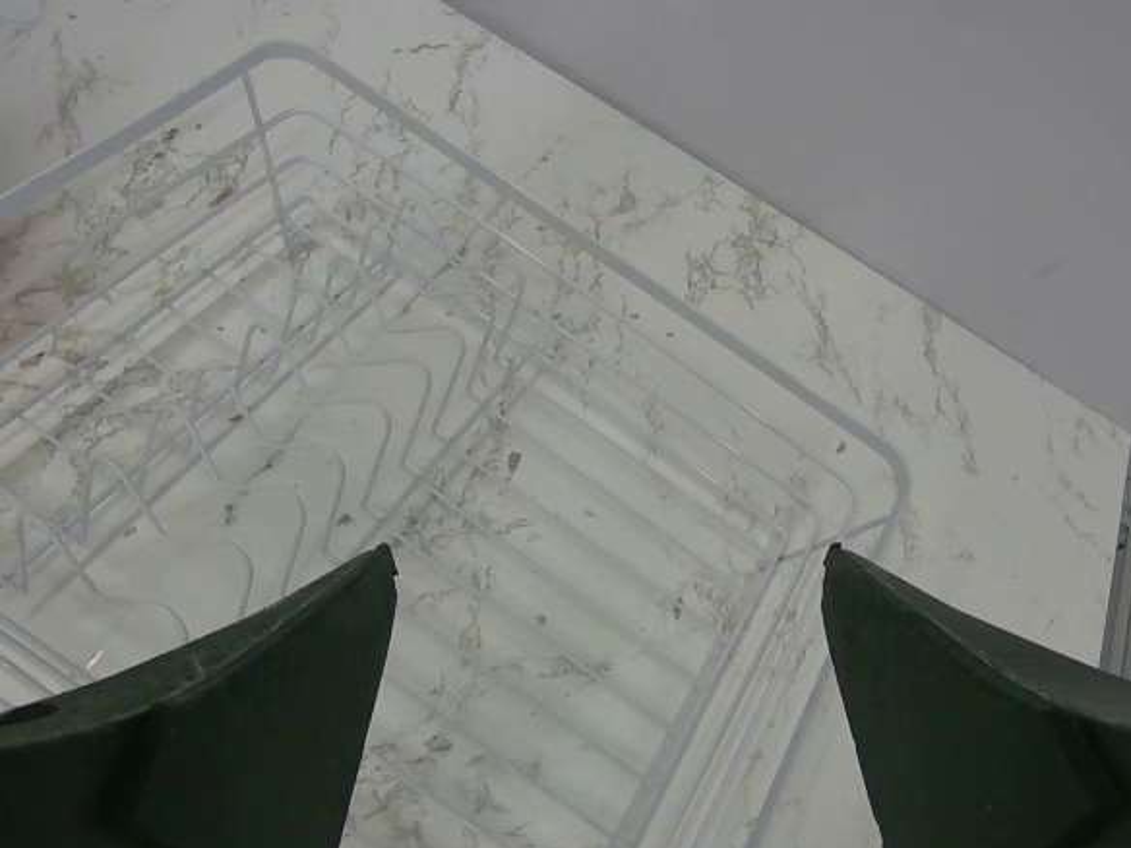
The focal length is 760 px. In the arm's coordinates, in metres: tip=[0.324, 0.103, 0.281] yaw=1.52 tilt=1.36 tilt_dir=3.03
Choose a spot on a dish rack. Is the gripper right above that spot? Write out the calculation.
Dish rack: at (306, 343)
Spot straight below the gripper: (463, 752)
Gap right in the picture ~ -0.111 m
Gap up in the picture ~ 0.224 m
Picture right, in the arm's axes = (cos(yaw), sin(yaw)) = (cos(1.52), sin(1.52)) = (0.051, 0.999)
Picture up, in the arm's axes = (-sin(yaw), cos(yaw)) = (-0.999, 0.051)
Move = gap right * picture right + gap up * picture up = -0.111 * (0.051, 0.999) + 0.224 * (-0.999, 0.051) = (-0.229, -0.099) m
New position = tip + move = (0.324, 0.103) + (-0.229, -0.099) = (0.095, 0.004) m
Length of the move = sqrt((-0.229)**2 + (-0.099)**2) = 0.249 m
Lined up (within 0.02 m)? 0.249 >= 0.02, so no
